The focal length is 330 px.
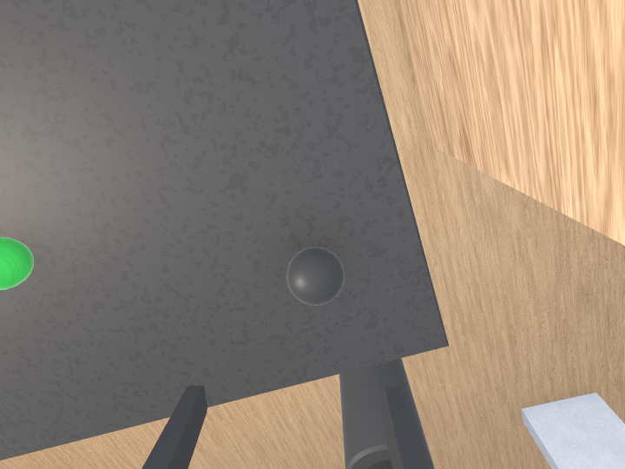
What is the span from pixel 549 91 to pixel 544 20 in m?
0.074

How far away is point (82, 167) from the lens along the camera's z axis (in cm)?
24.0

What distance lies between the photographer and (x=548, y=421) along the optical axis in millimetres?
1278

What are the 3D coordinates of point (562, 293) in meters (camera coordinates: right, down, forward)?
(0.849, 0.199, 1.138)

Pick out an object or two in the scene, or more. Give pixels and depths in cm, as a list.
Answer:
- ball (315, 276): 22.5 cm

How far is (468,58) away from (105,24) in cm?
54.4

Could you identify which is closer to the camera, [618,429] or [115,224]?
[115,224]

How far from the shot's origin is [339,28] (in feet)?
0.663

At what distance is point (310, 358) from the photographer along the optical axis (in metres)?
0.306

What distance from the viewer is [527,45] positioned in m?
0.395

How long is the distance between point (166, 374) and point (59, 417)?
13.7cm

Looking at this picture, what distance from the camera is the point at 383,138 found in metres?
0.227

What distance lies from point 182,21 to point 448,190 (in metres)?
0.939

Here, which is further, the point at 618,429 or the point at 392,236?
the point at 618,429

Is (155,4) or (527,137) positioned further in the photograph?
(527,137)

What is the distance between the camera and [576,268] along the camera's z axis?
1100mm

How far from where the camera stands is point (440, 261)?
110.2cm

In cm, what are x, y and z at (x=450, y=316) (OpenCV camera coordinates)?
(49.1, 29.1, 118.7)
